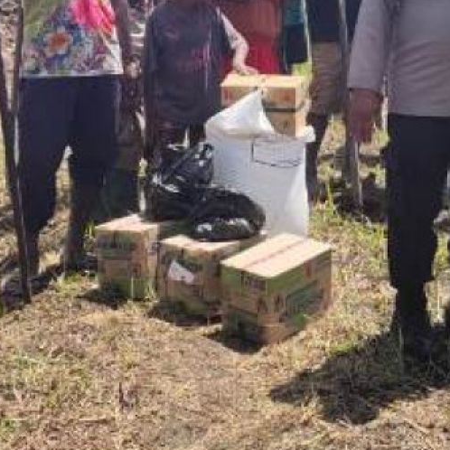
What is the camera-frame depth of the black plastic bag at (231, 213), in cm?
446.5
